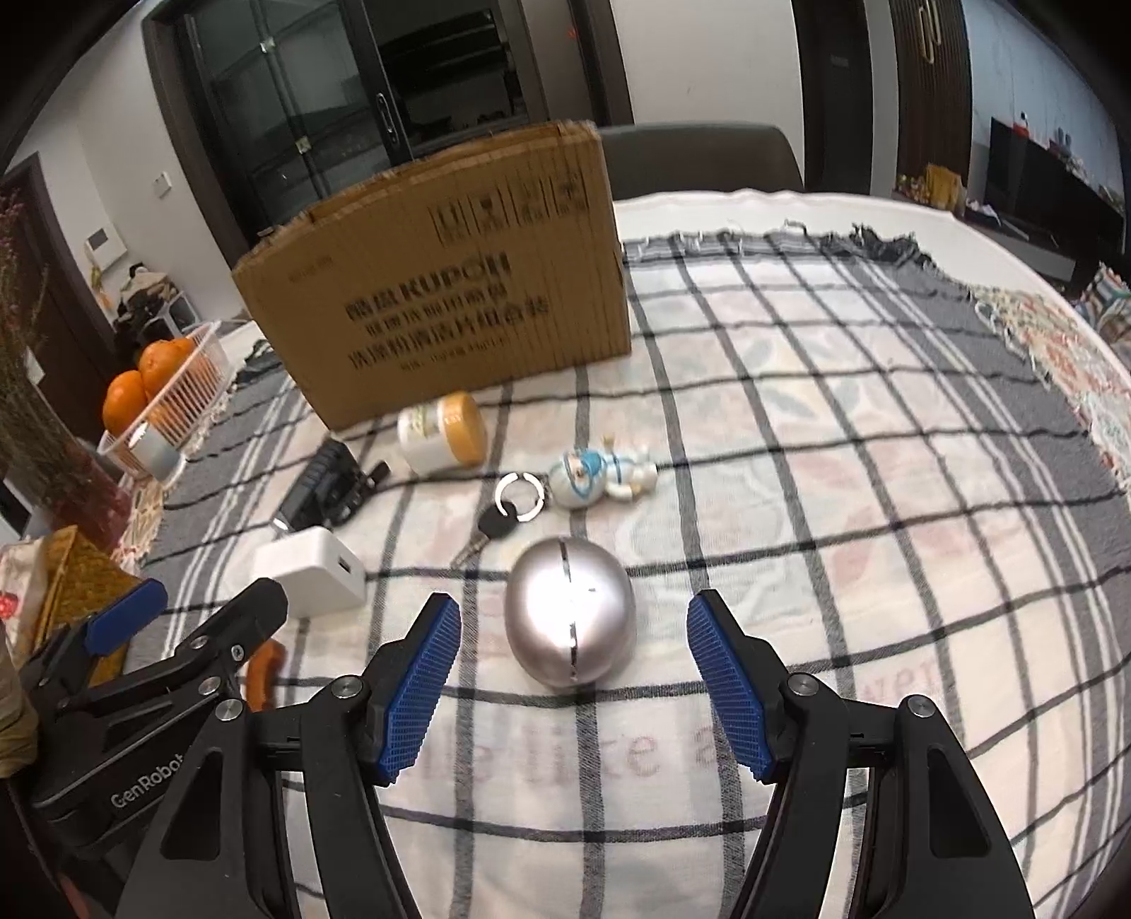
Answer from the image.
Q: depth from camera for the checked cloth at (901, 512)
A: around 176 mm
Q: Which would the camera see as farther away: the key at (493, 524) or the silver metal ball at (571, 604)?
A: the key
Q: The silver metal ball at (571, 604) — how wide is it in reality?
A: around 50 mm
Q: From where this photo was taken, how far away is the figurine keychain at (583, 476)?
A: around 200 mm
Q: Compute the norm of the vector from the key at (493, 524) to the figurine keychain at (583, 476).
A: around 53 mm
